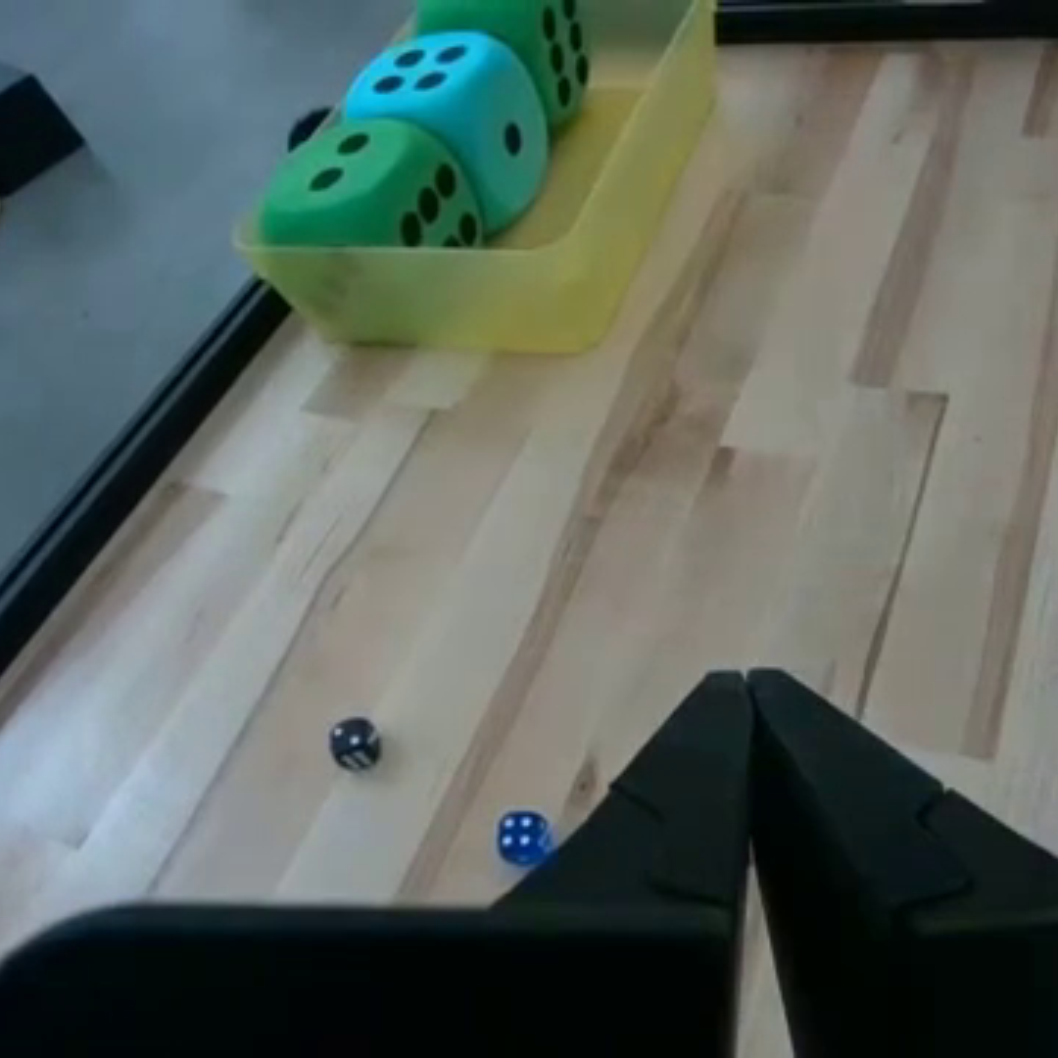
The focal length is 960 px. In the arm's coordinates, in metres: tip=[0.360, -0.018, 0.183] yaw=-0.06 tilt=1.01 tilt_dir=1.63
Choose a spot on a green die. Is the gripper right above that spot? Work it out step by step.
Green die: pixel (368, 189)
Going straight down, the gripper lands at: (840, 1030)
Gap right in the image ≈ -0.168 m
Gap up in the image ≈ 0.337 m
Image right, in the arm's axes = (cos(yaw), sin(yaw)) = (cos(-0.06), sin(-0.06)) = (0.998, -0.060)
Image up, in the arm's axes = (-sin(yaw), cos(yaw)) = (0.060, 0.998)
Move = gap right × image right + gap up × image up = -0.168 × (0.998, -0.060) + 0.337 × (0.060, 0.998) = (-0.147, 0.346) m
New position = tip + move = (0.360, -0.018) + (-0.147, 0.346) = (0.213, 0.328) m
Length of the move = √((-0.147)² + 0.346²) = 0.376 m
Lined up (within 0.02 m)? 0.376 ≥ 0.02, so no
